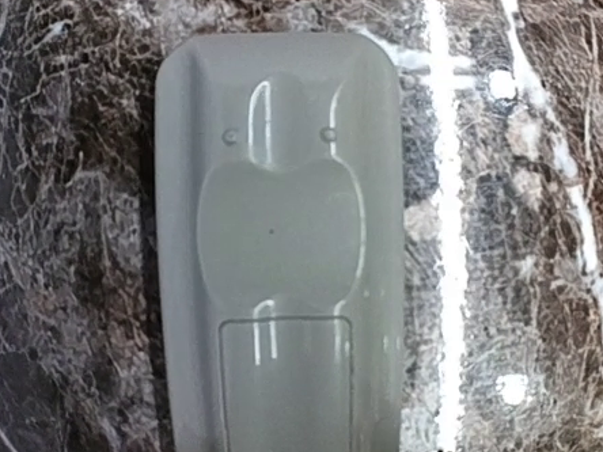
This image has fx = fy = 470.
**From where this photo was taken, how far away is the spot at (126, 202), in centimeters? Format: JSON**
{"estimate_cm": 10.1}

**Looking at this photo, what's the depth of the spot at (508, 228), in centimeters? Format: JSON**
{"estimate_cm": 10.8}

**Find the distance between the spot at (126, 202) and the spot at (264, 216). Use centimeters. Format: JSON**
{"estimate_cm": 3.9}

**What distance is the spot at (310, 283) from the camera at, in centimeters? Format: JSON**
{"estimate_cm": 8.2}

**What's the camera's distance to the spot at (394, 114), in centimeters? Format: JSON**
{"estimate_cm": 8.8}

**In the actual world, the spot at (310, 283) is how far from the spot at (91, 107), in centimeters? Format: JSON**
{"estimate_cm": 6.6}

